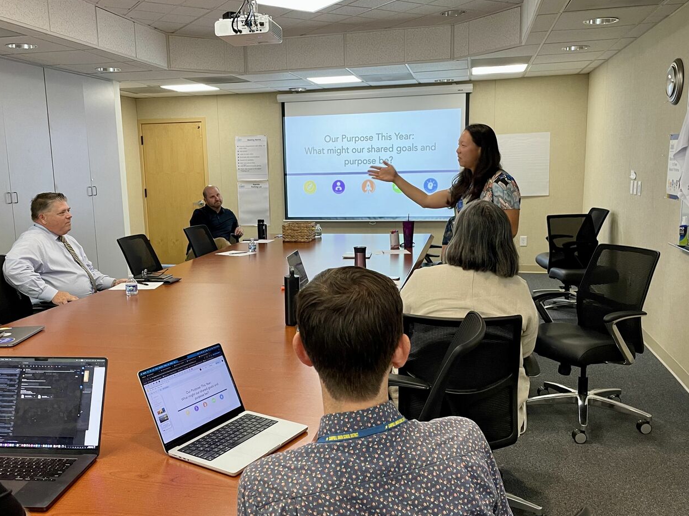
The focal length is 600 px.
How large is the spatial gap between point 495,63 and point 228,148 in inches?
149

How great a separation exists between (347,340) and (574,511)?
2.05 meters

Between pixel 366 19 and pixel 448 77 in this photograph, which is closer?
pixel 366 19

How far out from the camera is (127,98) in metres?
8.35

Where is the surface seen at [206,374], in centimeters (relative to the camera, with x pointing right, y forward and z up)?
(-37, 161, -32)

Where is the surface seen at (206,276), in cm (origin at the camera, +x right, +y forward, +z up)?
(-91, 392, -12)

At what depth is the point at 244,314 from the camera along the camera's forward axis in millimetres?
2840

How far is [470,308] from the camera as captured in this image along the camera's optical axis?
2.27m

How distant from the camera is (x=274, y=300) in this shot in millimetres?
3140

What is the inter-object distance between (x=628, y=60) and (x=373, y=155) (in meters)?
3.39

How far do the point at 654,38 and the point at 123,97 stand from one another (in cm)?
648

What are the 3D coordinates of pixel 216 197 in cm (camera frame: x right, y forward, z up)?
(-140, 653, 66)

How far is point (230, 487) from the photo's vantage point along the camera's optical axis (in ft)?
4.40

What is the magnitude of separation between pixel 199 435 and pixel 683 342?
140 inches

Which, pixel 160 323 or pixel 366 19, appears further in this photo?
pixel 366 19

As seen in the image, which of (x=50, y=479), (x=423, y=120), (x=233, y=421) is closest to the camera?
(x=50, y=479)

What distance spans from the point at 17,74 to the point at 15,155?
724 mm

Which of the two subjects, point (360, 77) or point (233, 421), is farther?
point (360, 77)

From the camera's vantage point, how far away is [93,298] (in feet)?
10.9

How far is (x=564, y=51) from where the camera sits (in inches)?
226

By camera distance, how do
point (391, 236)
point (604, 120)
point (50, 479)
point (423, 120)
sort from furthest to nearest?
1. point (423, 120)
2. point (604, 120)
3. point (391, 236)
4. point (50, 479)

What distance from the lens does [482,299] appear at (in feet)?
7.46

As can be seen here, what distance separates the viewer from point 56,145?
5790mm
